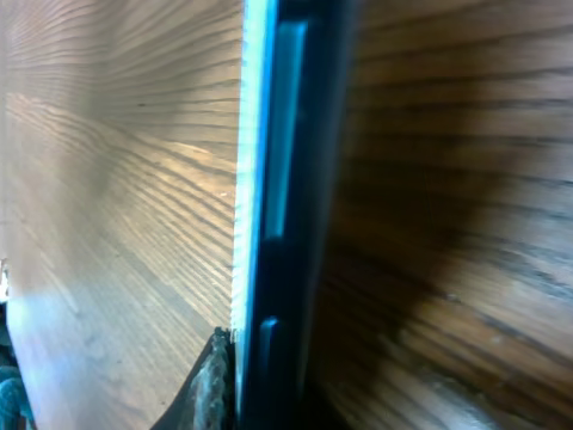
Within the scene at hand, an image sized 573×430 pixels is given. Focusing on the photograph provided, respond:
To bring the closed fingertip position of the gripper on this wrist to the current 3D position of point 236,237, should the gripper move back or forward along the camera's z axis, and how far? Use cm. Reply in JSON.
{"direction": "forward", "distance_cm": 5.8}

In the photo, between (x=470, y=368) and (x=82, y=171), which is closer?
(x=470, y=368)

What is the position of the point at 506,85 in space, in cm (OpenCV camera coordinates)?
(4.6, -2.7, 8.2)

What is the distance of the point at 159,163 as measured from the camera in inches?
7.86

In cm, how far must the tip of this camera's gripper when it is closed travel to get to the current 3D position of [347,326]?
3.0

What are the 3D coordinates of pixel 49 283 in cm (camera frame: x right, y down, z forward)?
(-25.8, 7.5, 40.6)

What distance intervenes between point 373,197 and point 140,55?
172 millimetres

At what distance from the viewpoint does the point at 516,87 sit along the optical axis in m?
0.081

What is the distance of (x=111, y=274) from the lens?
0.258 m

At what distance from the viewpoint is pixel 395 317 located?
103mm

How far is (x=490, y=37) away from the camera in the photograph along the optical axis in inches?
3.30

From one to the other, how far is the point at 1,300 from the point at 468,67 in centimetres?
85.5

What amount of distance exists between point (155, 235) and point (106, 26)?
15.0 centimetres

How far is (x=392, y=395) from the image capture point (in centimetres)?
10.5

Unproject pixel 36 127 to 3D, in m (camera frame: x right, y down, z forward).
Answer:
(-0.290, -0.102, 0.430)

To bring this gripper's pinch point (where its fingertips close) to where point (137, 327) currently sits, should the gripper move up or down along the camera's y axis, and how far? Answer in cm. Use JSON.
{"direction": "down", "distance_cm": 3.4}

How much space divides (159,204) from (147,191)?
0.051ft

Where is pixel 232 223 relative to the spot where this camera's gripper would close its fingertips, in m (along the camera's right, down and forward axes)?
(-0.017, -0.031, 0.059)

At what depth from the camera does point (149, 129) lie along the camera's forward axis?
0.677 ft

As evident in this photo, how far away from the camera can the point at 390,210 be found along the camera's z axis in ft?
0.338

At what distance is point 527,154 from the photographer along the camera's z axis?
0.080 m

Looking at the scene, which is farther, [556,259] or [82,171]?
[82,171]

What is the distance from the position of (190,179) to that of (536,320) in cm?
14.0

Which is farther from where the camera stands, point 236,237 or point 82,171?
point 82,171

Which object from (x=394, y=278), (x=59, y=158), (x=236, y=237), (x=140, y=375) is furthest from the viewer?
(x=59, y=158)

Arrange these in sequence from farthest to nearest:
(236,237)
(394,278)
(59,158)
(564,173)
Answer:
(59,158) → (236,237) → (394,278) → (564,173)

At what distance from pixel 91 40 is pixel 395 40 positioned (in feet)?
0.847
